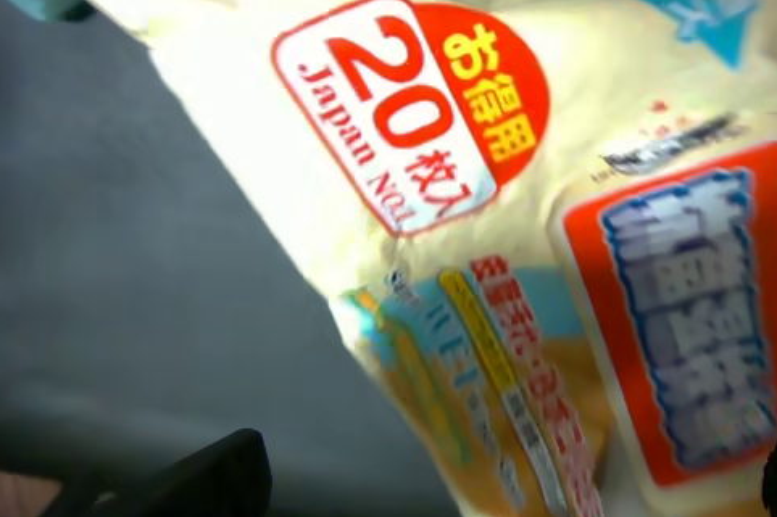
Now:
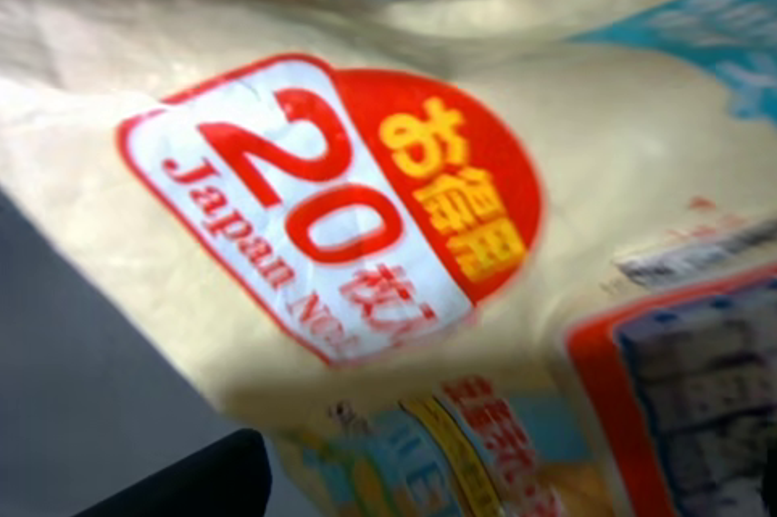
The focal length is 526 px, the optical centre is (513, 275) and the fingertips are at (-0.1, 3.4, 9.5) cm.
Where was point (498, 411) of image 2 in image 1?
[511, 290]
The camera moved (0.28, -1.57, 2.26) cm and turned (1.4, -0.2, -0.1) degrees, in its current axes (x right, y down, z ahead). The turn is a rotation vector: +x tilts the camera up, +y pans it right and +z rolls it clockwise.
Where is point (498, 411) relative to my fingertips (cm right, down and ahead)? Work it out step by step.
In image 1: (511, 290)
Lens distortion: small
With the camera's turn undone = (511, 290) rotated by (-1.4, 0.2, 0.1) degrees = (513, 303)
Shift in y = 303 - 411 = -108 px
Pixels from centre = 303 - 275 = 28 px
Depth = (focal length * move down - pixels from centre * move ahead) / shift = (526 * (-1.57) - 28 * 2.26) / (-108) = (-825.82 - 63.28) / (-108) = -889.1 / (-108) = 8.2 cm
Right of the camera = (x - centre x) * depth / focal length = (498 - 513) * 8.2 / 526 = -0.2 cm
Down from the camera = (y - centre y) * depth / focal length = (411 - 275) * 8.2 / 526 = 2.1 cm
Offset = (right, down, depth) - fingertips = (-0.2, 2.1, 8.2) - (-0.1, 3.4, 9.5) = (-0.1, -1.3, -1.3) cm
Would closing now pinch that exact spot? maybe
